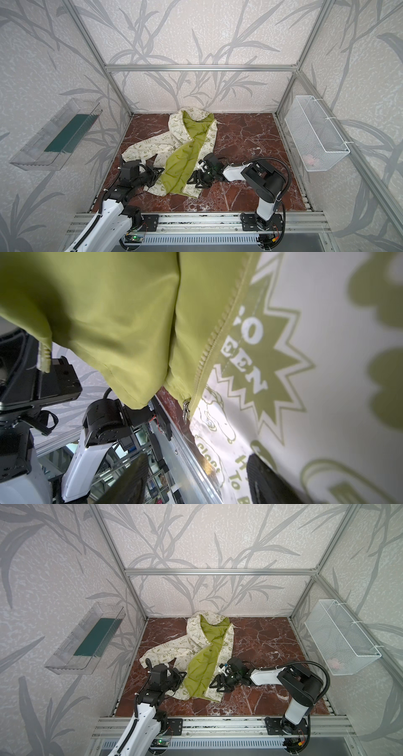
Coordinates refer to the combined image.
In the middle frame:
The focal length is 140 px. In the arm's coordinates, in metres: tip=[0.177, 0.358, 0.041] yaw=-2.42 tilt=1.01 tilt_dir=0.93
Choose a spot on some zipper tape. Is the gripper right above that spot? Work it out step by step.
Zipper tape: at (44, 356)
Going straight down, the gripper lands at: (229, 435)
Gap right in the image: about -0.135 m
Gap up in the image: about 0.035 m
Image right, in the arm's axes = (cos(yaw), sin(yaw)) = (cos(-2.42), sin(-2.42)) = (-0.751, -0.661)
Image up, in the arm's axes = (-sin(yaw), cos(yaw)) = (0.661, -0.751)
Move = gap right * image right + gap up * image up = -0.135 * (-0.751, -0.661) + 0.035 * (0.661, -0.751) = (0.125, 0.063) m
Goal = tip + move = (0.177, 0.358) + (0.125, 0.063) = (0.302, 0.421) m
Distance to move = sqrt(0.125^2 + 0.063^2) = 0.140 m
Lined up (within 0.02 m)? 0.140 >= 0.02, so no
